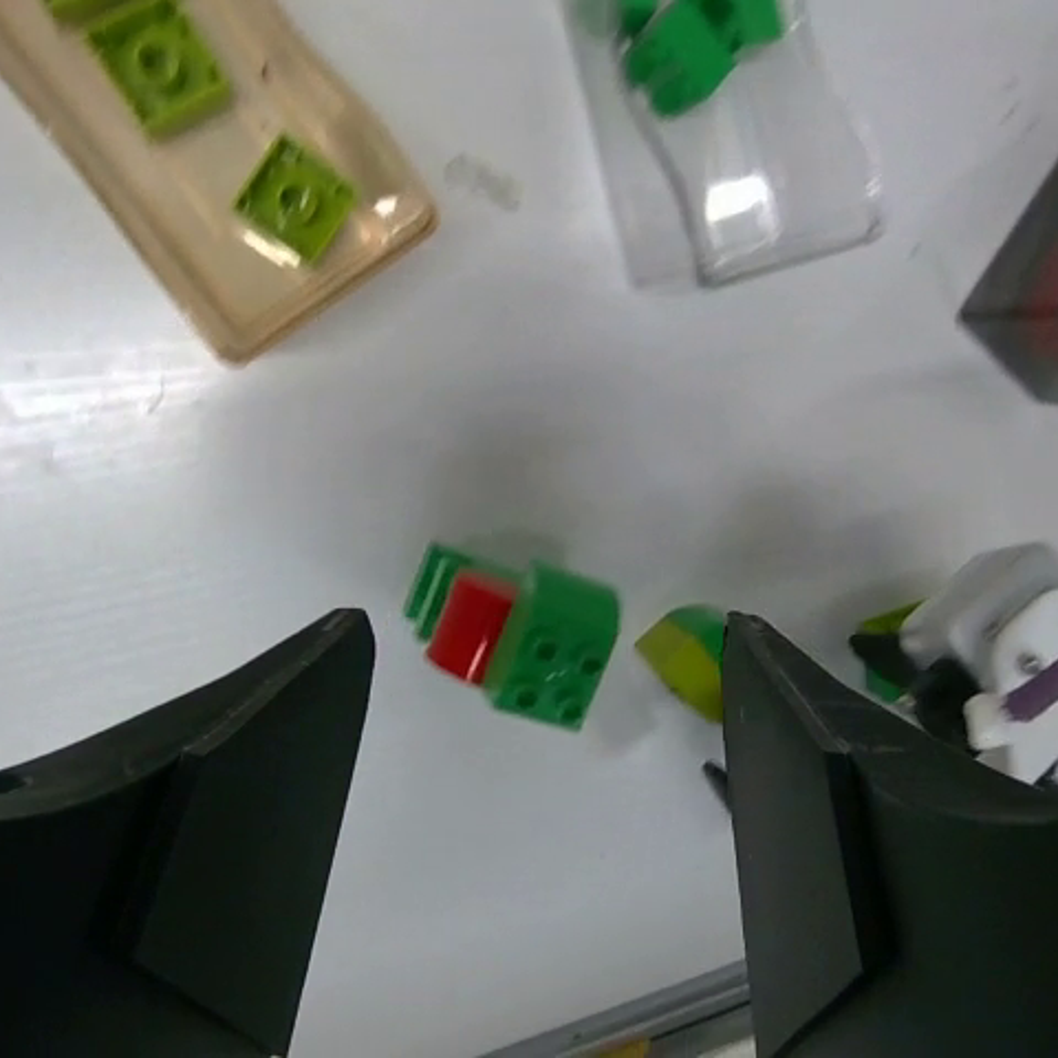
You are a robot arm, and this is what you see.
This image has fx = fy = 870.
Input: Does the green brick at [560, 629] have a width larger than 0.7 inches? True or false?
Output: true
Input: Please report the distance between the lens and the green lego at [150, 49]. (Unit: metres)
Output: approx. 0.273 metres
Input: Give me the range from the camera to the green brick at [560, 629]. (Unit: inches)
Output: approx. 10.8 inches
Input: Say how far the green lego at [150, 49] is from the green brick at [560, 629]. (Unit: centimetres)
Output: approx. 22.6 centimetres
